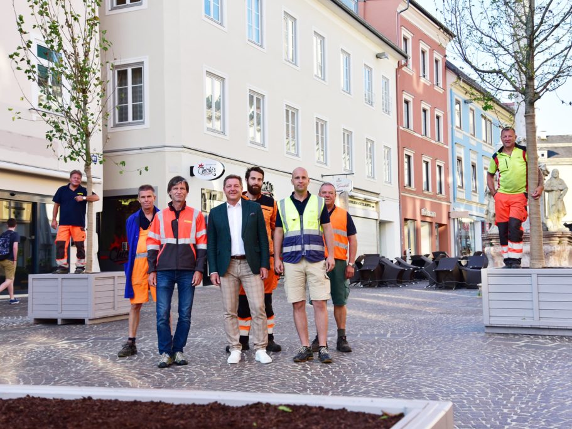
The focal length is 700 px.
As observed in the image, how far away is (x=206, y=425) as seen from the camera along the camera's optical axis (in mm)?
2803

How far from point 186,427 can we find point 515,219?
669 centimetres

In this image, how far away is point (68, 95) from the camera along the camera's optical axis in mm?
17526

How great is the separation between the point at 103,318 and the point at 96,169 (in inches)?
331

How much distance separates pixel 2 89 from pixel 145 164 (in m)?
4.62

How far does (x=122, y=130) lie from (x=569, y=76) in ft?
43.4

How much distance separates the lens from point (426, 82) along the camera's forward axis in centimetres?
3813

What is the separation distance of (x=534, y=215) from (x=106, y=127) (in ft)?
45.0

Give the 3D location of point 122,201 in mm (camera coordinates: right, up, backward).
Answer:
(-4614, 371, -19864)

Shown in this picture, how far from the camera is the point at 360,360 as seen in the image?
22.1ft

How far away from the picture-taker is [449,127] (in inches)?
1610

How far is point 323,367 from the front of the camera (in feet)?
20.9

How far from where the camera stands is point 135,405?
3144 mm

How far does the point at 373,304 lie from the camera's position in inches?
528

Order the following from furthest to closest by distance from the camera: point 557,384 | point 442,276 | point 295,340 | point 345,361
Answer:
1. point 442,276
2. point 295,340
3. point 345,361
4. point 557,384

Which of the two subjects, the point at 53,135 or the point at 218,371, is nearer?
the point at 218,371

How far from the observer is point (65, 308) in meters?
10.3

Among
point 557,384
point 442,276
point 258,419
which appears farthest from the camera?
point 442,276

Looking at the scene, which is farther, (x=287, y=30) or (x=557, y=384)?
(x=287, y=30)

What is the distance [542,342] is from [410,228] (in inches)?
1101

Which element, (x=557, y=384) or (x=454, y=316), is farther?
(x=454, y=316)

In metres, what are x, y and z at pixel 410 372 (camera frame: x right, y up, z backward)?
(1.08, -1.37, -6.12)

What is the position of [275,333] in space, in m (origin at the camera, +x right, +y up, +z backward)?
(-0.14, -1.51, -8.92)
